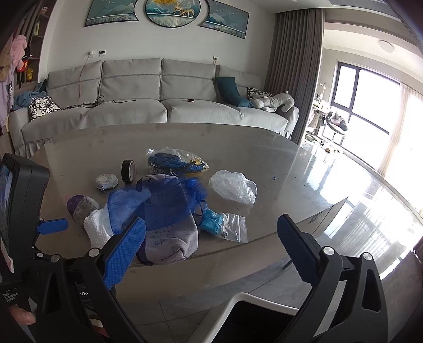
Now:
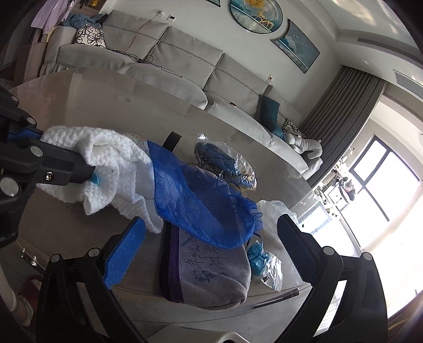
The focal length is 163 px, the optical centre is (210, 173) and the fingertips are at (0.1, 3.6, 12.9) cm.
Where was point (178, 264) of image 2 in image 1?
[145, 240]
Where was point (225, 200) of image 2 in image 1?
[176, 188]
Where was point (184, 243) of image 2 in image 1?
[150, 227]
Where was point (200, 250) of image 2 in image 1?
[161, 228]
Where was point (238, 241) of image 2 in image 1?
[187, 213]
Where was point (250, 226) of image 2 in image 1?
[193, 199]
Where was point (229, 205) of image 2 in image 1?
[180, 191]
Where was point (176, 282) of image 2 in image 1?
[144, 250]
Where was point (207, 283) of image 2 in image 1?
[160, 245]
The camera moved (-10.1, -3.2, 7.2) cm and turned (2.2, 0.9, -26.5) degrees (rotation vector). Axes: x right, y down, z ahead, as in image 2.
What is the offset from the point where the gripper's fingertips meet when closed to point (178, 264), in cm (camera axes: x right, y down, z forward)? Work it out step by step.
Same point in image 1: (145, 240)
Lens distortion: too large to triangulate
Depth by eye ≈ 12.9 cm
Right of the camera ≈ -2.9 cm
Down from the camera ≈ 8.2 cm
From the fingertips = (right, down, depth) − fingertips = (-2.9, 8.2, 12.9) − (0.1, 3.6, 12.9) = (-3.0, 4.6, 0.0) cm
If I closed now, would that point be between the fingertips? no
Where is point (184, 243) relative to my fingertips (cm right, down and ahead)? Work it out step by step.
Same point in image 1: (150, 227)
Lens distortion: too large to triangulate
Depth by eye ≈ 15.4 cm
Right of the camera ≈ -2.6 cm
Down from the camera ≈ 7.1 cm
From the fingertips = (right, down, depth) − fingertips = (-2.6, 7.1, 15.4) − (0.1, 3.6, 12.9) = (-2.7, 3.5, 2.5) cm
If I closed now, would that point be between the fingertips? no
